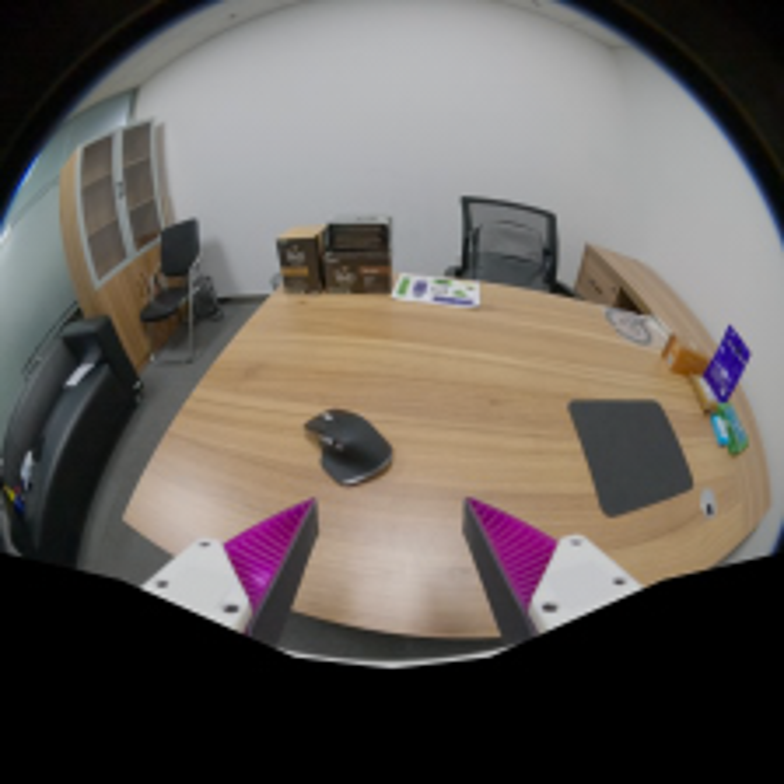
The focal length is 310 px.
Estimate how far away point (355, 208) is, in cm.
160.8
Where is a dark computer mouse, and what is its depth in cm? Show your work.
Pixel: (351, 449)
Endpoints: (324, 468), (369, 423)
Size in the image = √((369 − 324)² + (468 − 423)²) = 64 px
Physical size ≈ 7.8 cm
Distance = focal length × physical size ÷ size in the image = 310 × 7.8 ÷ 64 = 37.8 cm
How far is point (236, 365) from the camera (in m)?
0.508
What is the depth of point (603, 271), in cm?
105.6
